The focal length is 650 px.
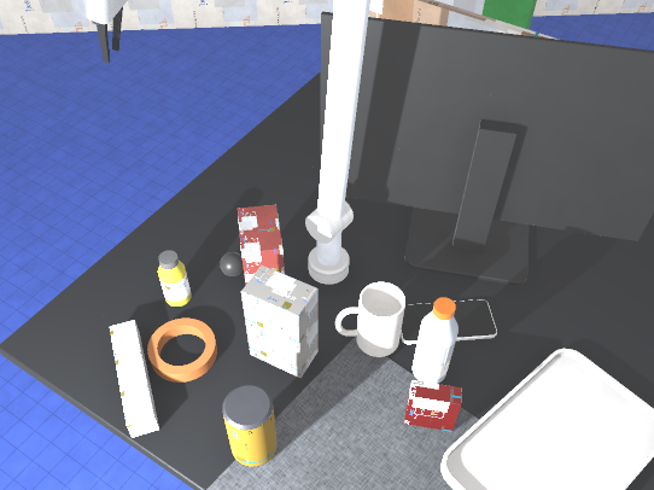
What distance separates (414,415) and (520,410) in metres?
0.169

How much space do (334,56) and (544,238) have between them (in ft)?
1.999

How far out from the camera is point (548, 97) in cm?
95.3

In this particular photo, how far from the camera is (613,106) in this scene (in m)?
0.943

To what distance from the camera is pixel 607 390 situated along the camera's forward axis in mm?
997

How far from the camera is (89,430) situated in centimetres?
167.4

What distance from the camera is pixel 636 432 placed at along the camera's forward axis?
950 mm

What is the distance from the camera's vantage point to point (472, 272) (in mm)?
1149

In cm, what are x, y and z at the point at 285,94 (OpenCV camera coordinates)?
(-17.0, -61.0, 267.5)

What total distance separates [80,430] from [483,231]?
1.172 m

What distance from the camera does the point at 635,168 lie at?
1010mm

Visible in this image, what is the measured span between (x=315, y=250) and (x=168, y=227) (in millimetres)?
293

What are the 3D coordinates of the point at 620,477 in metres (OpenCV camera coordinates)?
(0.413, 0.327, 0.904)

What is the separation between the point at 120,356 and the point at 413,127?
1.899 ft

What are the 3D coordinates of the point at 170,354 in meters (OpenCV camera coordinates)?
(-0.251, 0.175, 1.040)

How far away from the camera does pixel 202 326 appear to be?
3.437ft

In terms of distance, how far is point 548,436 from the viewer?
3.099 ft
